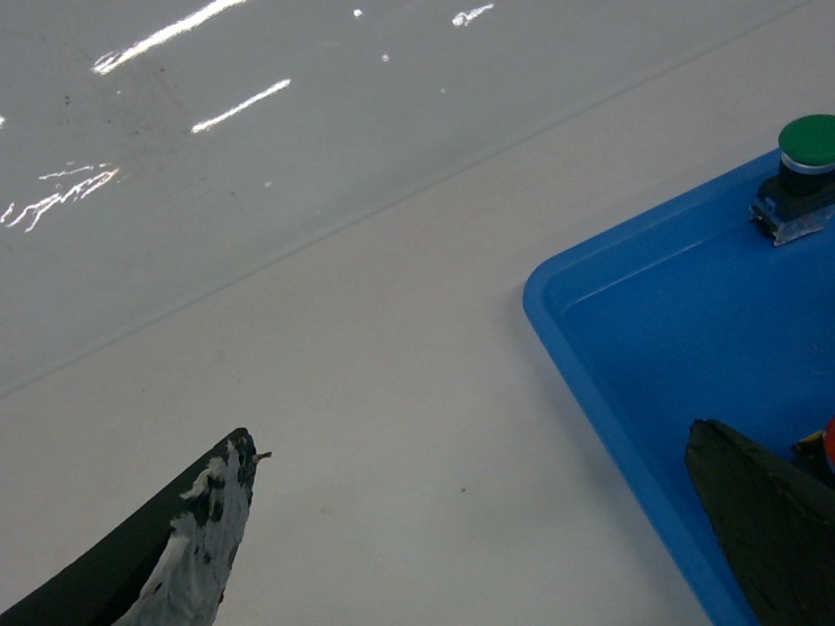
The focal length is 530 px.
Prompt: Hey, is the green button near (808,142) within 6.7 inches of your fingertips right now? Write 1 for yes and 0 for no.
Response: 0

